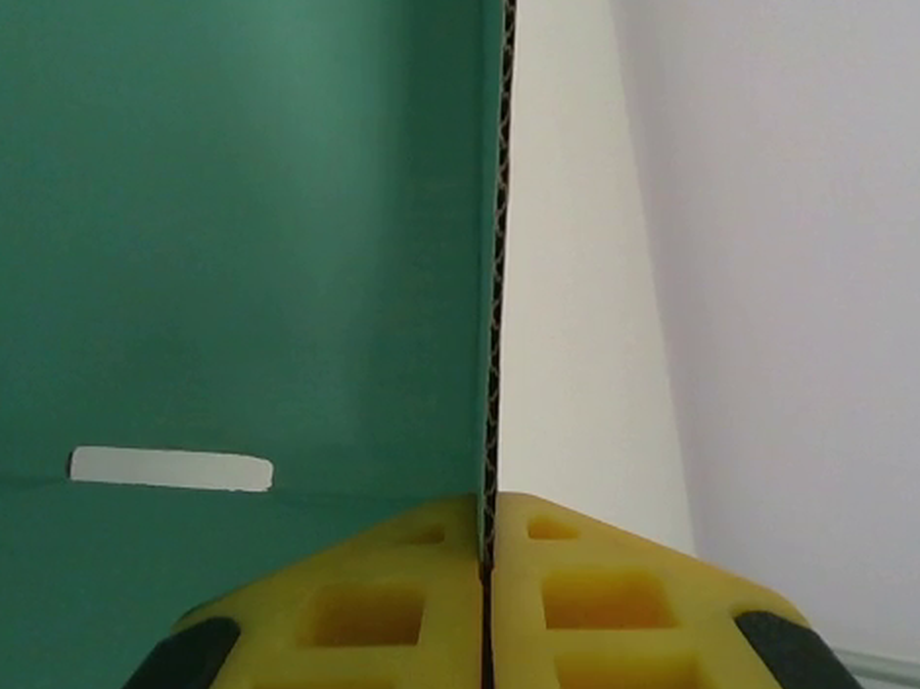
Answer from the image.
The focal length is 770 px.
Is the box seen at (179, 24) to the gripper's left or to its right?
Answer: Pretty sure it's left.
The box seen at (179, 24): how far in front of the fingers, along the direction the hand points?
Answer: About 7.5 centimetres.
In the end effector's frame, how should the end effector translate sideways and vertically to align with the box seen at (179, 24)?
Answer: Move the gripper 5.5 centimetres left and 4.7 centimetres up.
